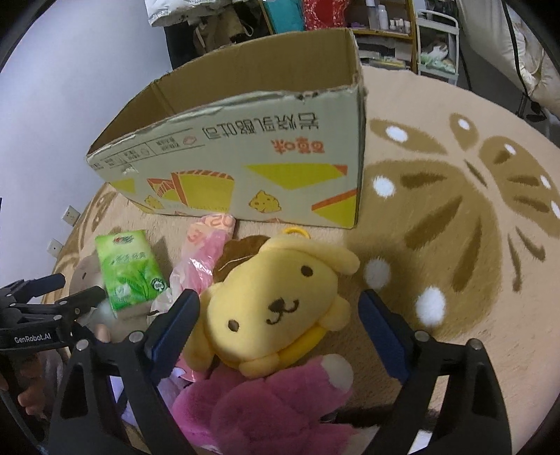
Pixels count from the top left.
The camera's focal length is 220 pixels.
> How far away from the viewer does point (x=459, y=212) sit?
~13.5 cm
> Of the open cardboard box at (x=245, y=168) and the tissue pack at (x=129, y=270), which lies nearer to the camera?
the open cardboard box
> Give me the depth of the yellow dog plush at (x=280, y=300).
~10.1 cm
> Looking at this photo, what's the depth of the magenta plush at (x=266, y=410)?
~6.7 cm
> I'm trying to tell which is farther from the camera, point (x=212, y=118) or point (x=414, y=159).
point (x=414, y=159)
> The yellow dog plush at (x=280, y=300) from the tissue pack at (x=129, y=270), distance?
~13.3 cm
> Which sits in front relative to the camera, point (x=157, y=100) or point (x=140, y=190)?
point (x=140, y=190)
